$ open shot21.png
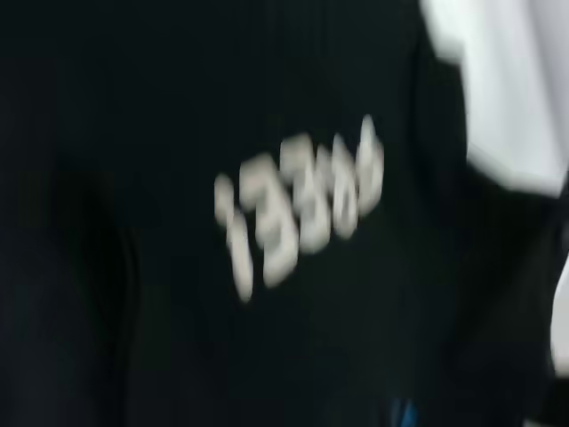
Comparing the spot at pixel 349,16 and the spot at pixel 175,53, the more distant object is the spot at pixel 349,16.
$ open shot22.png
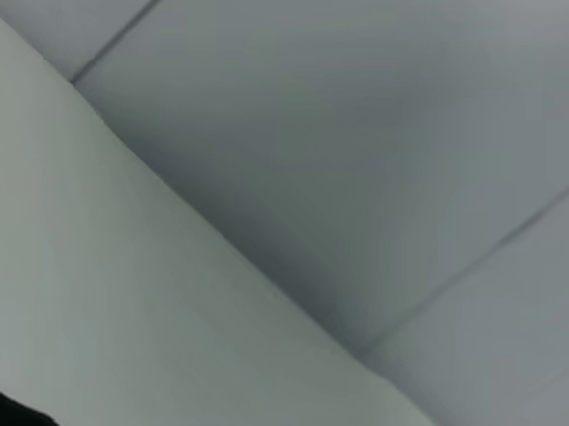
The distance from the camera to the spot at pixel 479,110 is 90 centimetres.
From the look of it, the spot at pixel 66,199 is 66 centimetres from the camera.
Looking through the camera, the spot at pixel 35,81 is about 77 centimetres away.
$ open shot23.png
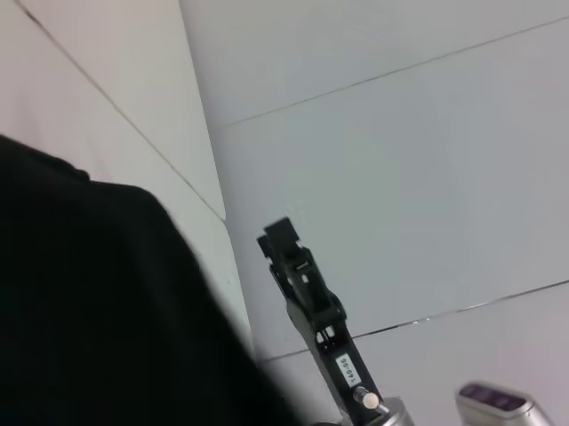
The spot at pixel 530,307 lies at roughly 66 centimetres from the camera.
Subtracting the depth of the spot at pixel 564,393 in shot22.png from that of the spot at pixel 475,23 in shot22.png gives -15 centimetres.
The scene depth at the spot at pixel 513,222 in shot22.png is 94 centimetres.
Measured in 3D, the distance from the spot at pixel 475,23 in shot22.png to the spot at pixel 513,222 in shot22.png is 17 centimetres.
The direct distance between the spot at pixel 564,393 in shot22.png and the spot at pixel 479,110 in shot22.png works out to 28 centimetres.
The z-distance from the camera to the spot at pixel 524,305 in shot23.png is 66 centimetres.
